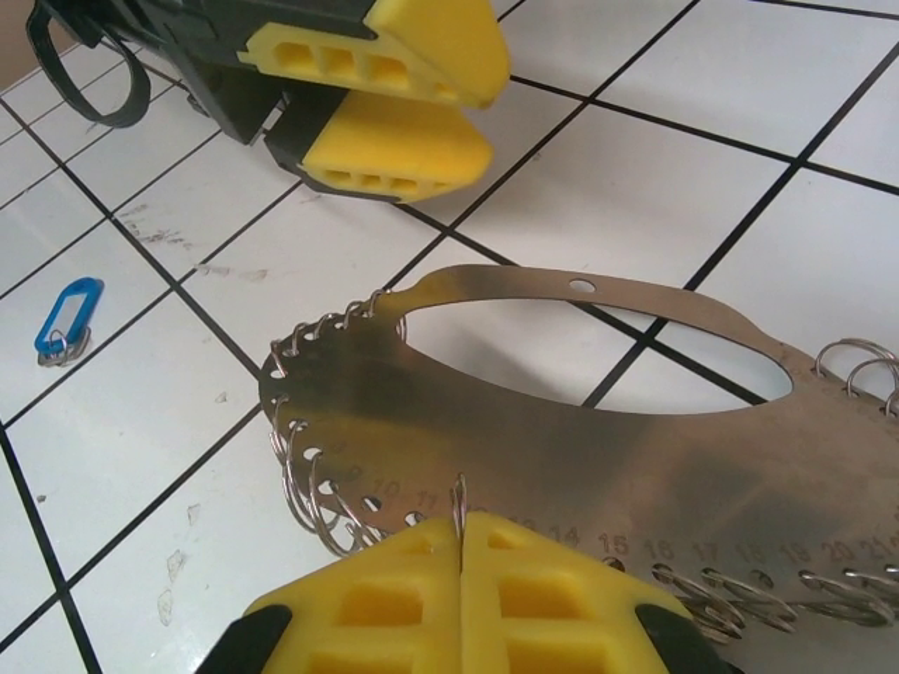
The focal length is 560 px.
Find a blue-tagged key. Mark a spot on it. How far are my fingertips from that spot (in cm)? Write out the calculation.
Where the fingertips would meet: pixel (461, 547), depth ≈ 9.3 cm
Blue-tagged key: pixel (65, 322), depth ≈ 27.8 cm
Forward = object depth - fingertip depth = 27.8 - 9.3 = 18.5 cm
Right of the fingertips ≈ -19.6 cm
Down from the fingertips ≈ -4.5 cm
Total distance = sqrt(forward^2 + right^2 + down^2) = sqrt(18.5^2 + (-19.6)^2 + (-4.5)^2) = 27.3 cm
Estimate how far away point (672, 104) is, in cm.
25.2
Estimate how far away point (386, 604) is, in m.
0.072
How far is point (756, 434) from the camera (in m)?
0.155
